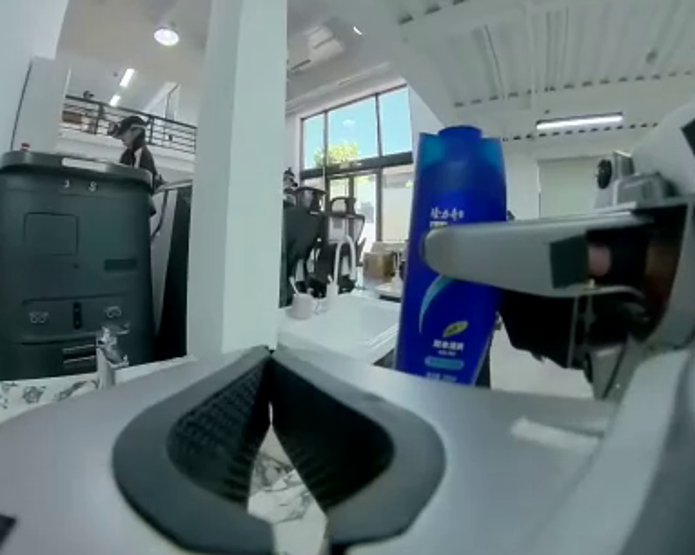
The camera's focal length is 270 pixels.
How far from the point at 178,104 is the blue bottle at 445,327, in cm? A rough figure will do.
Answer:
654
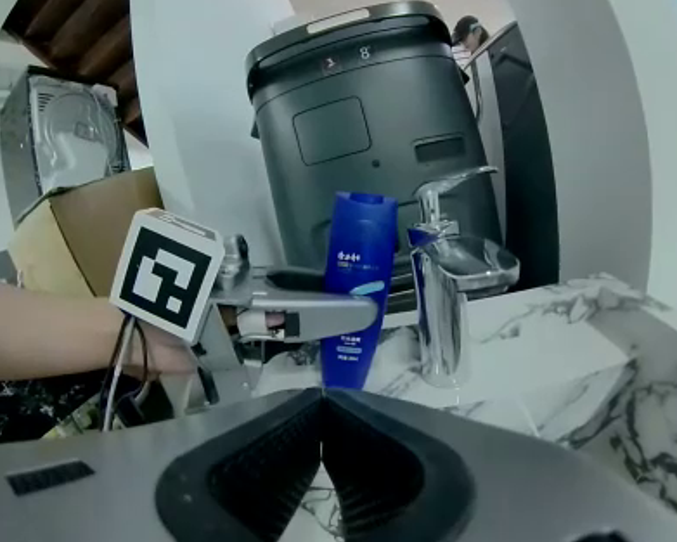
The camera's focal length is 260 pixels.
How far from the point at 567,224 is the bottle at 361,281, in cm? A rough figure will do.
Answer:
50
